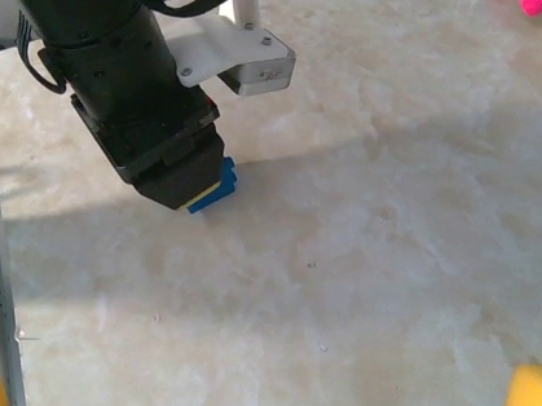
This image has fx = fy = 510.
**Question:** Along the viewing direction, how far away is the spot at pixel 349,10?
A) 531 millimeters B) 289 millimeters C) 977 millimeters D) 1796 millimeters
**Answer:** A)

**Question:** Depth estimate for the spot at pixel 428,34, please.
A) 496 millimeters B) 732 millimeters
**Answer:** A)

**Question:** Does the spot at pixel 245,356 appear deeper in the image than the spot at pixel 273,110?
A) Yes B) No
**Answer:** B)

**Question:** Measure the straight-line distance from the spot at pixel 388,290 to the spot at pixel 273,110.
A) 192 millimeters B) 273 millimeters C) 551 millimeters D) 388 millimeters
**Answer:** A)

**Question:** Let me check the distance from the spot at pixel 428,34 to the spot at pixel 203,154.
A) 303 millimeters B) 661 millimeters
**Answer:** A)

